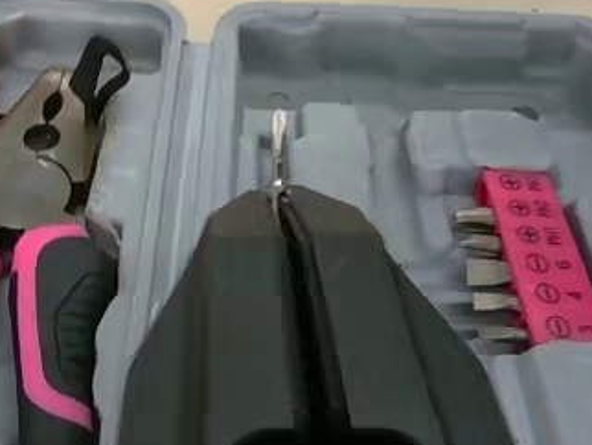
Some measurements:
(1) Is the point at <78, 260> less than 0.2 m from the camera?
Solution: Yes.
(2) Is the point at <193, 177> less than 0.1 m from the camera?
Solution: No.
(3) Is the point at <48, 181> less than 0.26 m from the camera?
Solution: Yes.
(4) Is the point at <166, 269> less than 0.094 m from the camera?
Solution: No.
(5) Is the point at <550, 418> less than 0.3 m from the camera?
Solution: Yes.
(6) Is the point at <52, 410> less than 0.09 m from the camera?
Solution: No.
